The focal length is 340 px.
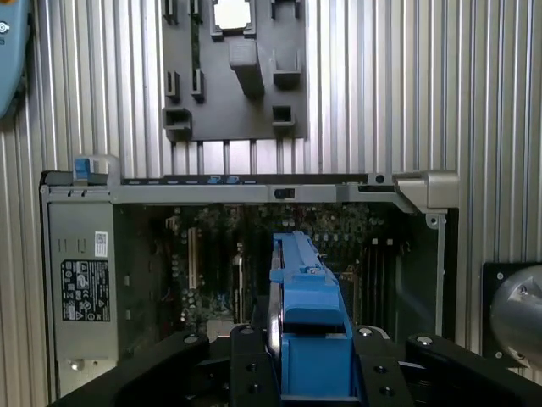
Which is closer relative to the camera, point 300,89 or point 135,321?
point 135,321

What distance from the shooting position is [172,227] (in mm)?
469

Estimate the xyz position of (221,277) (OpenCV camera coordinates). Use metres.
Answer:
(-0.071, 0.101, 0.487)

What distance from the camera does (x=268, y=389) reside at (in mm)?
83

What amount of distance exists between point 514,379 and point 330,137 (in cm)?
42.6

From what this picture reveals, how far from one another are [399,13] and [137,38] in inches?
14.98

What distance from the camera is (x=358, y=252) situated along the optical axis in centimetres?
48.0

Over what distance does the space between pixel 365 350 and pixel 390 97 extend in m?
0.454

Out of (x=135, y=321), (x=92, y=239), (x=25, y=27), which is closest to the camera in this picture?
(x=92, y=239)

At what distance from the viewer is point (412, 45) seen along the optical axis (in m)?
0.476

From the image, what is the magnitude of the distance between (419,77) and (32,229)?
618 millimetres

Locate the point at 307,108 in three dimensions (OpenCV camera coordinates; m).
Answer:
(0.054, -0.144, 0.483)

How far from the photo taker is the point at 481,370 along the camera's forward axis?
0.294 ft

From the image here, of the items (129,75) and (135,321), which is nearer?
(135,321)

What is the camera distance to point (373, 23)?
47.7 centimetres

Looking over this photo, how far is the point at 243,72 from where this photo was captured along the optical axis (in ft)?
1.209

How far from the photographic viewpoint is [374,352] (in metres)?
0.097

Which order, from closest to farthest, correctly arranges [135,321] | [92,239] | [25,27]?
1. [92,239]
2. [135,321]
3. [25,27]

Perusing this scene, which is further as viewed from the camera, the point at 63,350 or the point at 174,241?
the point at 174,241

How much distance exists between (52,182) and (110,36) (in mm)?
273

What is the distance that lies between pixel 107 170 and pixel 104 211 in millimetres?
48

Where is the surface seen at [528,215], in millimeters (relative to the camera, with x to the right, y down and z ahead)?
(378, 11, 486)

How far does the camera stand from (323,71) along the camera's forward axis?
18.93 inches
